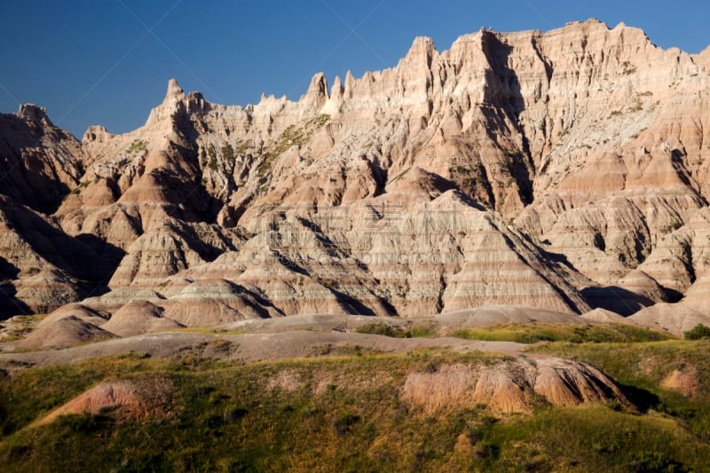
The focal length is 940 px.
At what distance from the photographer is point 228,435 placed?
2213 inches

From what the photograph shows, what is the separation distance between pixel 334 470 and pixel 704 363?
111 feet

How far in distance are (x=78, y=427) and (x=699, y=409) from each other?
41494mm

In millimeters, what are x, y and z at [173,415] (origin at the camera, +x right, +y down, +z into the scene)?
(-11133, 10997, 57594)

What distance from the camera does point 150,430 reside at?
55.8 metres

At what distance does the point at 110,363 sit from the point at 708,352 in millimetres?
46406

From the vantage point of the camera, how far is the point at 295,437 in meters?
55.8

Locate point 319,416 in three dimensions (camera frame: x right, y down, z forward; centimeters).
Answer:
(-221, 1110, 5784)

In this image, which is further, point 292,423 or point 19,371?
point 19,371

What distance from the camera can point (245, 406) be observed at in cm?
5962

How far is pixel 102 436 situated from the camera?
5494 cm

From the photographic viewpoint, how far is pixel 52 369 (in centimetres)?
6844

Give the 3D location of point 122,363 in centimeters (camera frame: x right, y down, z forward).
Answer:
(-1774, 970, 7175)

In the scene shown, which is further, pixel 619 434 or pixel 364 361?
pixel 364 361

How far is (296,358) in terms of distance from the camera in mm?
71625

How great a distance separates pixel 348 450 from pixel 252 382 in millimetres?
11377

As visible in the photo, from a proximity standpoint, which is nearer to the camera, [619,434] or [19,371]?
[619,434]

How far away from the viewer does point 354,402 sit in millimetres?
59000

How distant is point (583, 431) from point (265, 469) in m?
17.7

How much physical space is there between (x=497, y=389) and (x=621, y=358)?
23707mm

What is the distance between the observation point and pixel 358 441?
55.0 m
